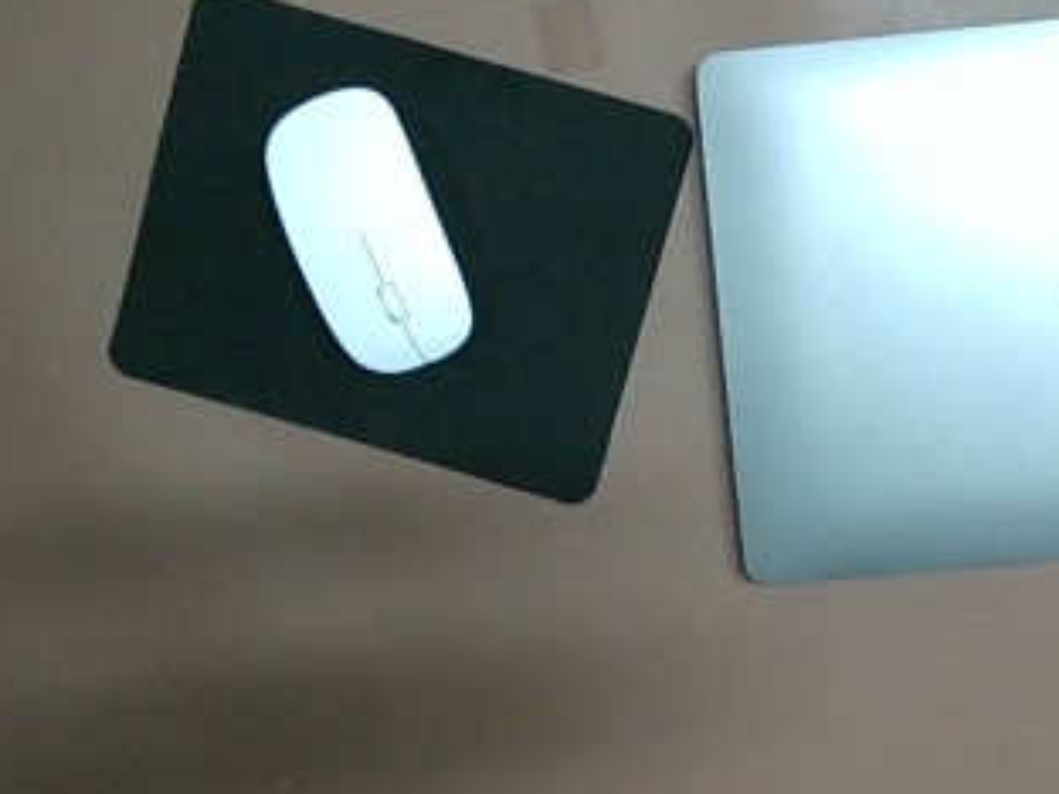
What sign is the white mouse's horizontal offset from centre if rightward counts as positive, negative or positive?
Negative.
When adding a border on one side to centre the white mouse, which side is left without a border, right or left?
Right.
